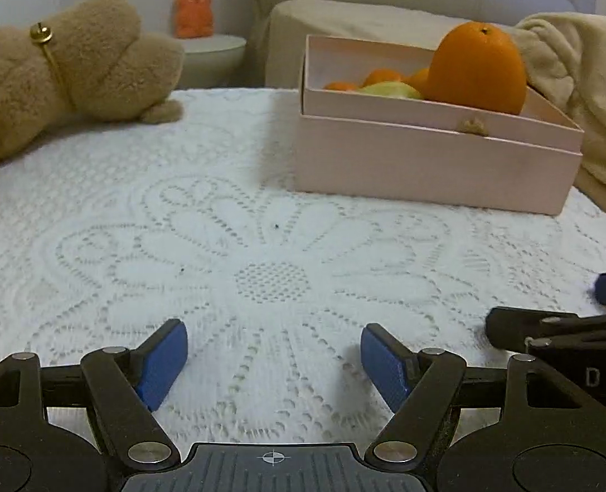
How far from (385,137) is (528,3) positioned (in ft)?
6.24

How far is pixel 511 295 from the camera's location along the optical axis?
201 mm

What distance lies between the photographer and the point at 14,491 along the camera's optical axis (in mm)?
43

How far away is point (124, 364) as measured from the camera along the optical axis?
3.81 inches

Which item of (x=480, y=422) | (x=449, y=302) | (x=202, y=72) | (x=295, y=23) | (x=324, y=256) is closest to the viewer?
(x=480, y=422)

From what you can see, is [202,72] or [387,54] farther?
[202,72]

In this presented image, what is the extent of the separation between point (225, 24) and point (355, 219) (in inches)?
58.93

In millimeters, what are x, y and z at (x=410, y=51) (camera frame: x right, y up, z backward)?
(113, 196, -382)

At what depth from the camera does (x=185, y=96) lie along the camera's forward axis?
38.5cm

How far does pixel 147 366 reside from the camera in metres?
0.10

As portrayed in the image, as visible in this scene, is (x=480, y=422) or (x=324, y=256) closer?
(x=480, y=422)

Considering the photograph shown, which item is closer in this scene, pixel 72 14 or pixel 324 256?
pixel 324 256

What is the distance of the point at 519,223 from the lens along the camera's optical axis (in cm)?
26.0

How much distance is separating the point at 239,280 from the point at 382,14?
1083mm

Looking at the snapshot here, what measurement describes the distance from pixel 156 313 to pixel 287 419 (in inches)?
2.90

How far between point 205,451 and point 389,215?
20.8cm

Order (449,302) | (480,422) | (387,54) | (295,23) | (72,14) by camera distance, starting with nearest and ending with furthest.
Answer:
(480,422) → (449,302) → (72,14) → (387,54) → (295,23)

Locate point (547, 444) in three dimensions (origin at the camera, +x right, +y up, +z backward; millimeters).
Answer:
(44, -35, -58)

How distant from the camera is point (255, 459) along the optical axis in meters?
0.06

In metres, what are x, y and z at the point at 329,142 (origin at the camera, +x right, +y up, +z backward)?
(0.016, 0.061, -0.241)

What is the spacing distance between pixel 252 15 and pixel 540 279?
1.52m

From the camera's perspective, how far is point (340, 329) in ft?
0.58

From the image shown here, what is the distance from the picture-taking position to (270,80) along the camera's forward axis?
1300mm
